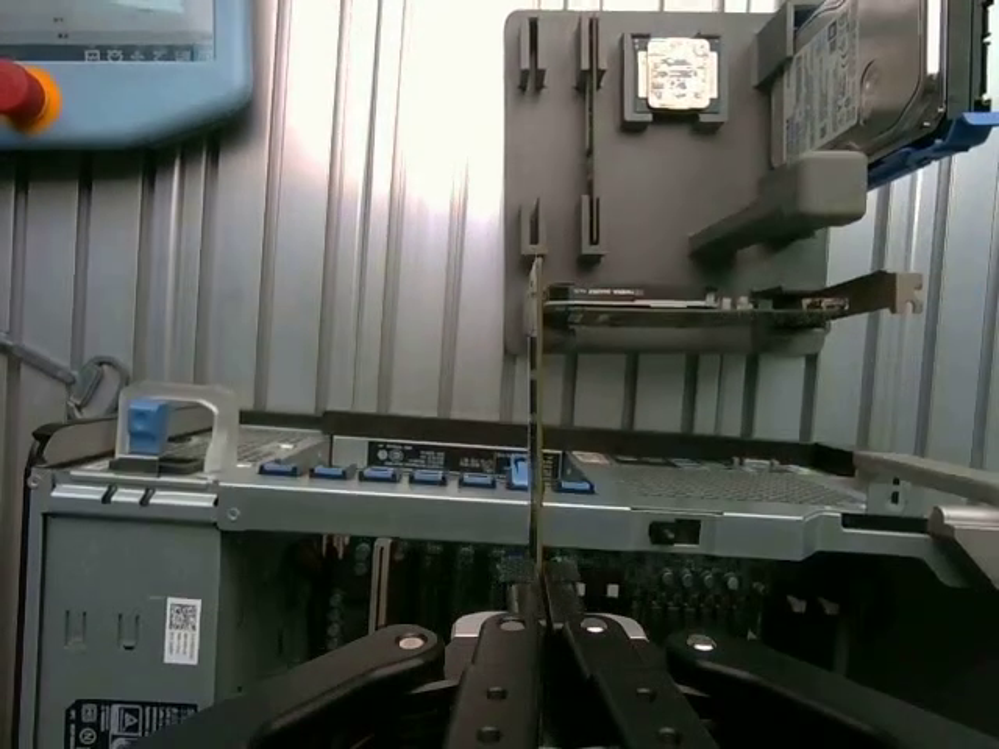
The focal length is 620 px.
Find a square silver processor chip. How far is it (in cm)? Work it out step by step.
Pixel: (681, 63)
Endpoints: (678, 38), (678, 110)
Size in the image = 110 - 38 = 72 px
Physical size ≈ 4.4 cm
Distance from the camera = focal length × physical size / size in the image = 620 × 4.4 / 72 = 37.9 cm
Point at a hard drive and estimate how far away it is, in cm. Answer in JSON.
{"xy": [879, 77], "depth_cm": 27.9}
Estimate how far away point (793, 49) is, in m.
0.353
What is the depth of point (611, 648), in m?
0.099
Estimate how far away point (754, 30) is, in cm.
38.8
